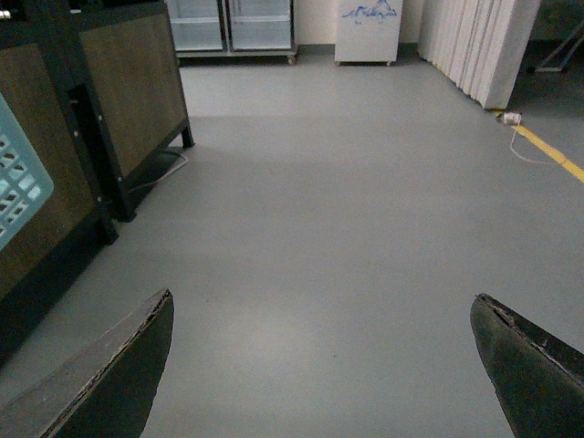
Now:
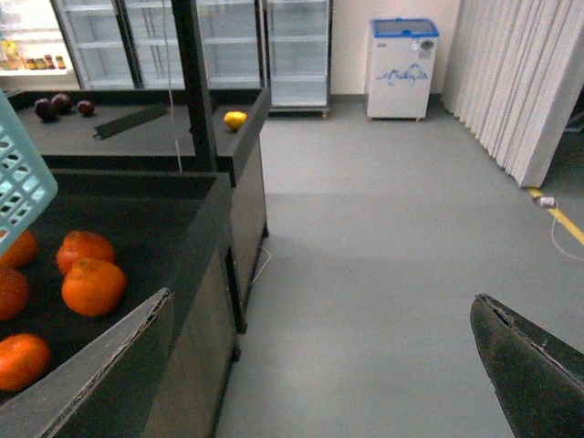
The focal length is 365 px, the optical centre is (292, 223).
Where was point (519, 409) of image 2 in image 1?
on the gripper
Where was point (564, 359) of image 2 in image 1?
on the gripper
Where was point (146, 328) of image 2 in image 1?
on the gripper
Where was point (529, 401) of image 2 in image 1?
on the gripper
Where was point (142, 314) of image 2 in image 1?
on the gripper
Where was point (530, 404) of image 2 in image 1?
on the gripper
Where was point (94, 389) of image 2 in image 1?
on the gripper
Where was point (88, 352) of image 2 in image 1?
on the gripper
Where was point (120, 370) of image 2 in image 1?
on the gripper
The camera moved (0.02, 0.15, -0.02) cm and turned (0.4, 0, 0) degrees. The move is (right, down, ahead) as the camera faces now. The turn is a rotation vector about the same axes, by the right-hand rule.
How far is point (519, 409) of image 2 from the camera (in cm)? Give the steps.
Same point in image 1: it moves with the camera, so can't triangulate
Depth by eye: about 8.2 cm
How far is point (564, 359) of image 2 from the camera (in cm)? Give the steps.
Same point in image 1: it moves with the camera, so can't triangulate
Depth by eye: about 7.2 cm
